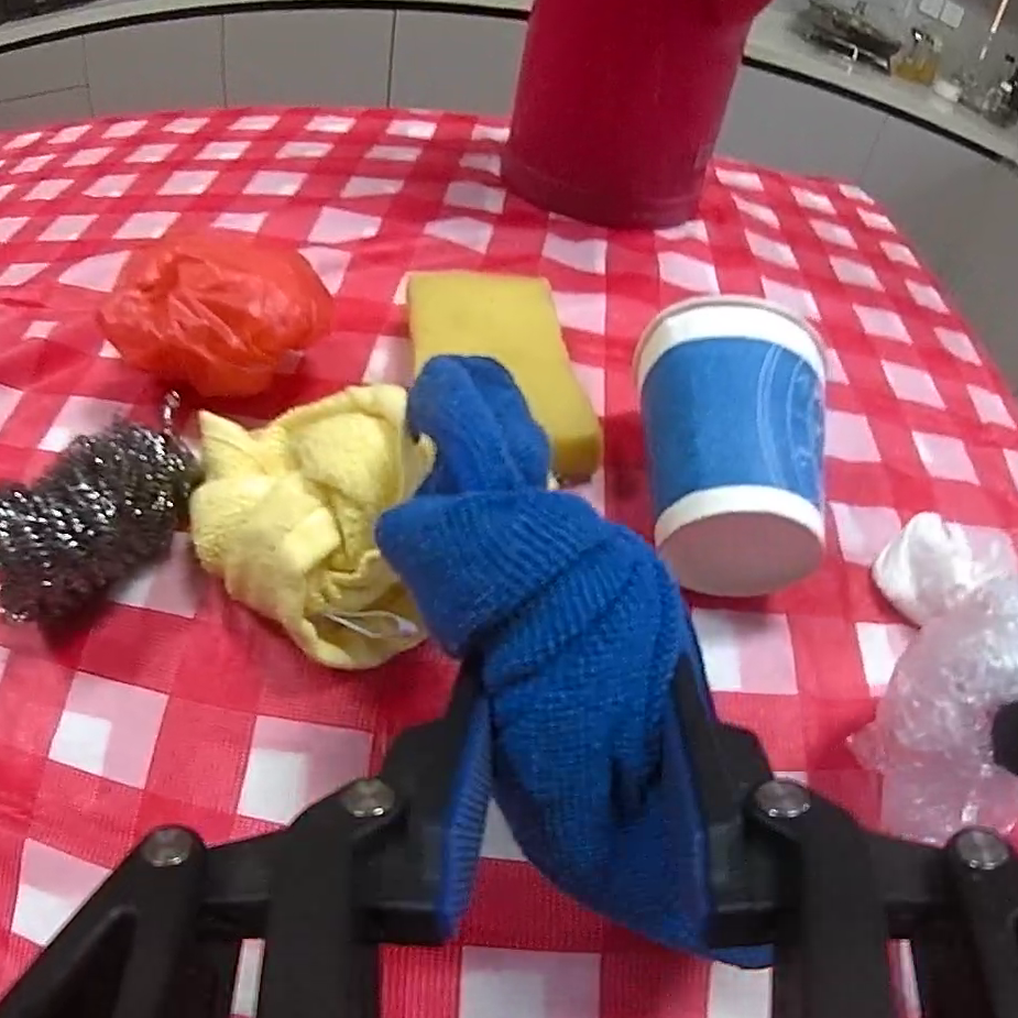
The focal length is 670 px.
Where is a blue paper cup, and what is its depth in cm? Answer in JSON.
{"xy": [736, 445], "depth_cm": 19.0}
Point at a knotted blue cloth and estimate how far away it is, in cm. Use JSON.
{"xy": [560, 621], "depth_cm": 9.9}
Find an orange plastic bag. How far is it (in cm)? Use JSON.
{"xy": [214, 313], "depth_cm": 19.3}
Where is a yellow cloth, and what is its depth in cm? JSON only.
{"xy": [307, 511], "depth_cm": 16.1}
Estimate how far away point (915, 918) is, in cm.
6.2
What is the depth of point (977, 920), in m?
0.051
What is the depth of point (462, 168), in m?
0.386
